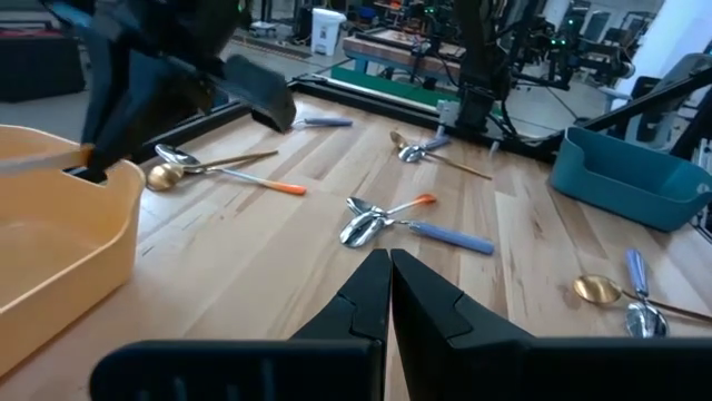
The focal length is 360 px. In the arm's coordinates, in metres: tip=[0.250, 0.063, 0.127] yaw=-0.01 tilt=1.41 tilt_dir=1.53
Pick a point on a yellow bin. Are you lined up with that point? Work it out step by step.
Yellow bin: pixel (68, 216)
Going straight down, the gripper lands: below the picture
Gap right in the picture ≈ -0.226 m
Gap up in the picture ≈ 0.160 m
Picture right, in the arm's axes = (cos(yaw), sin(yaw)) = (cos(-0.01), sin(-0.01)) = (1.000, -0.010)
Picture up, in the arm's axes = (-sin(yaw), cos(yaw)) = (0.010, 1.000)
Move = gap right × picture right + gap up × picture up = -0.226 × (1.000, -0.010) + 0.160 × (0.010, 1.000) = (-0.224, 0.162) m
New position = tip + move = (0.250, 0.063) + (-0.224, 0.162) = (0.026, 0.225) m
Distance to move = √((-0.224)² + 0.162²) = 0.276 m
Lined up (within 0.02 m)? 0.276 ≥ 0.02, so no
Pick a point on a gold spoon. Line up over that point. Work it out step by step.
Gold spoon: pixel (596, 289)
Going straight down, the gripper lands: below the picture
Gap right in the picture ≈ 0.258 m
Gap up in the picture ≈ 0.184 m
Picture right, in the arm's axes = (cos(yaw), sin(yaw)) = (cos(-0.01), sin(-0.01)) = (1.000, -0.010)
Picture up, in the arm's axes = (-sin(yaw), cos(yaw)) = (0.010, 1.000)
Move = gap right × picture right + gap up × picture up = 0.258 × (1.000, -0.010) + 0.184 × (0.010, 1.000) = (0.260, 0.181) m
New position = tip + move = (0.250, 0.063) + (0.260, 0.181) = (0.510, 0.244) m
Distance to move = √(0.260² + 0.181²) = 0.317 m
Lined up before the move (within 0.02 m)? 0.317 ≥ 0.02, so no
